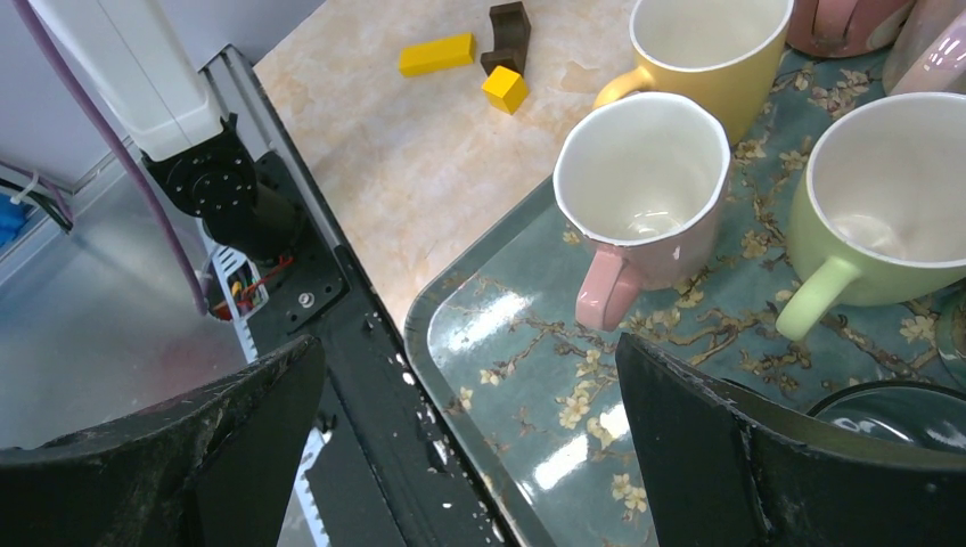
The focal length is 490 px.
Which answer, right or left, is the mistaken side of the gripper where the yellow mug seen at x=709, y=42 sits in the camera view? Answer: left
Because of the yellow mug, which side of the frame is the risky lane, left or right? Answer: right
